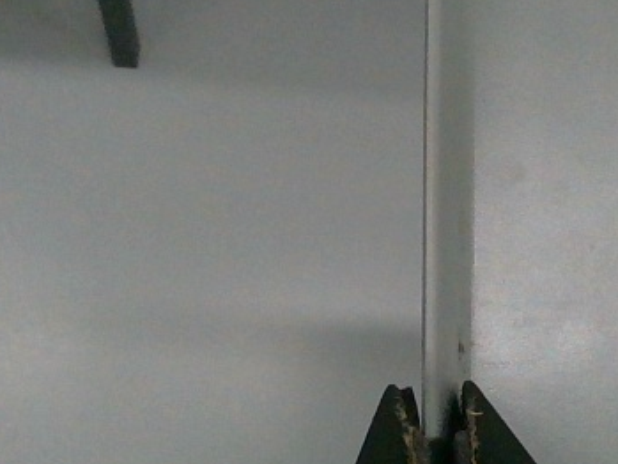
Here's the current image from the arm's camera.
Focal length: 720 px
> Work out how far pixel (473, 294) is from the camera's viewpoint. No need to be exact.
12 centimetres
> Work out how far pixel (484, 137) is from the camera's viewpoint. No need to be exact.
12 centimetres
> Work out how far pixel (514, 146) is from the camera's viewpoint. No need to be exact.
12 centimetres
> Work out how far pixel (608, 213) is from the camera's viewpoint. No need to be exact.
11 centimetres
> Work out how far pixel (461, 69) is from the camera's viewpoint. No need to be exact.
13 centimetres
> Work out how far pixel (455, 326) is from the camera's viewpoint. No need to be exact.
12 centimetres
